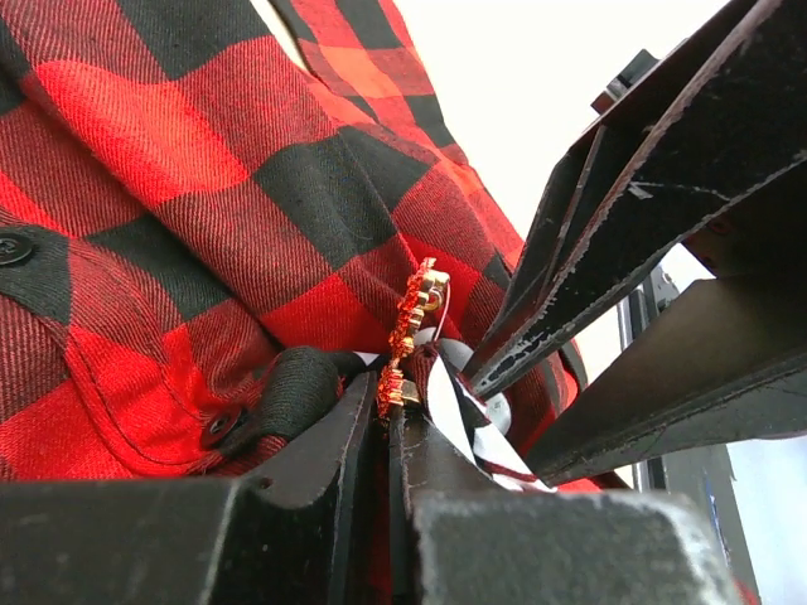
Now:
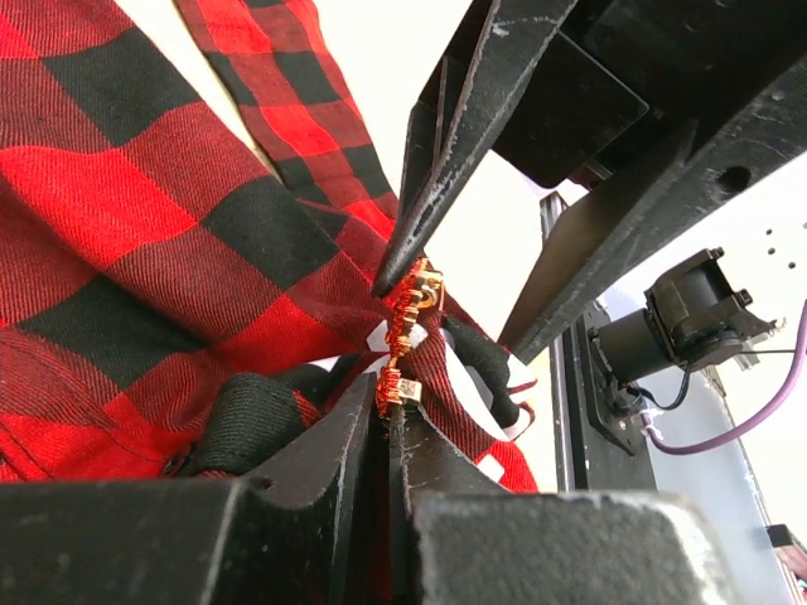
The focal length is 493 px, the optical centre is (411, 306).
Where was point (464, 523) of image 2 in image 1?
on the gripper
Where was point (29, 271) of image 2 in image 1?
[94, 187]
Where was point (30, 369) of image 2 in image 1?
[98, 285]
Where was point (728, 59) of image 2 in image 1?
out of view
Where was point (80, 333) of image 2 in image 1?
[146, 255]
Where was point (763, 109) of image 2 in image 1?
out of view
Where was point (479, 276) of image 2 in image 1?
hidden
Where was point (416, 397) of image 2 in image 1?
moved
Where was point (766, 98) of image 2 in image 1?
out of view
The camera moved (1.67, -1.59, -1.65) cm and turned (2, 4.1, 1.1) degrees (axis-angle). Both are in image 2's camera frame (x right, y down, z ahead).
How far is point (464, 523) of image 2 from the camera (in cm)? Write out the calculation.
In image 1: it moves with the camera, so can't triangulate
Depth by eye ≈ 3.9 cm
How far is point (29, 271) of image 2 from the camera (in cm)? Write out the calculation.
In image 1: (94, 187)
Lens distortion: small
With the camera's turn undone = (94, 187) rotated by (-2, -4.1, -1.1) degrees = (42, 206)
Shift in y = 206 - 271 = -65 px
Pixels from centre = 206 - 306 = -100 px
Depth = (focal length · move down - pixels from centre · move ahead) / shift = (493 · (-1.59) - (-100) · (-1.65)) / (-65) = (-783.87 - 165) / (-65) = -948.87 / (-65) = 14.6 cm
